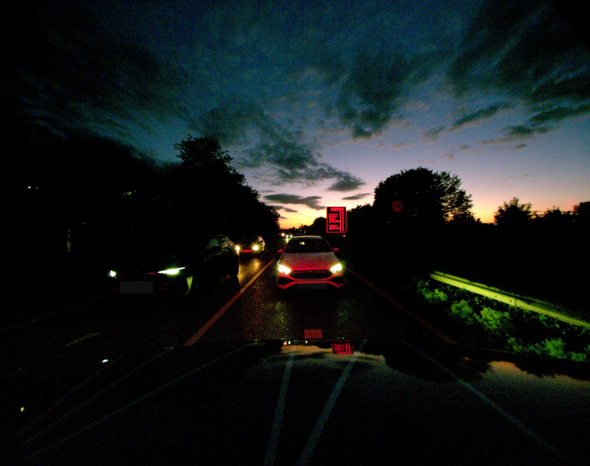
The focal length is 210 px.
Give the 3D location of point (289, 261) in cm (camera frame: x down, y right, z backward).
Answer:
(74, -18, -583)

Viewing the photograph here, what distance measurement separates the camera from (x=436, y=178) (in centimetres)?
3104

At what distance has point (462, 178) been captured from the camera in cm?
2937

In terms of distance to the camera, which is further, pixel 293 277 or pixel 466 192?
pixel 466 192

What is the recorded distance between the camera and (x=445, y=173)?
2966 cm

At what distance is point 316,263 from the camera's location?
5.53m

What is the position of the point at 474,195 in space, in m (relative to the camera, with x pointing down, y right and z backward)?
(-5.33, 23.93, -27.85)

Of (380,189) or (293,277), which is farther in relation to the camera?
(380,189)

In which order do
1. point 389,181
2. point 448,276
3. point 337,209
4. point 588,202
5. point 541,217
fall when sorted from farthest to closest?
point 588,202 → point 541,217 → point 389,181 → point 337,209 → point 448,276

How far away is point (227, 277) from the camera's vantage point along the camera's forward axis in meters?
6.90

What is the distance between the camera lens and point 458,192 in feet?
95.4

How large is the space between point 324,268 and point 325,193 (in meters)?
21.7

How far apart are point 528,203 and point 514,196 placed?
180 centimetres

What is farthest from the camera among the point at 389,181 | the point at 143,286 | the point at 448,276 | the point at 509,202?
the point at 389,181

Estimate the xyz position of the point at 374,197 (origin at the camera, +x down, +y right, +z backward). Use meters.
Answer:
(-7.66, 15.86, -41.84)

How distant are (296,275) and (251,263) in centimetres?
759

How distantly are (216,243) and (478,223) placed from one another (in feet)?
253

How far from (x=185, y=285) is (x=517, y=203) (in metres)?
40.4

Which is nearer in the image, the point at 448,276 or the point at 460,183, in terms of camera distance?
the point at 448,276

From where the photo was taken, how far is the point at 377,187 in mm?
40158

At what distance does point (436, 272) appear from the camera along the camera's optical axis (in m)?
5.01

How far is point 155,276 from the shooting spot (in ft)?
14.1

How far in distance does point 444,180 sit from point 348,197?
15296mm
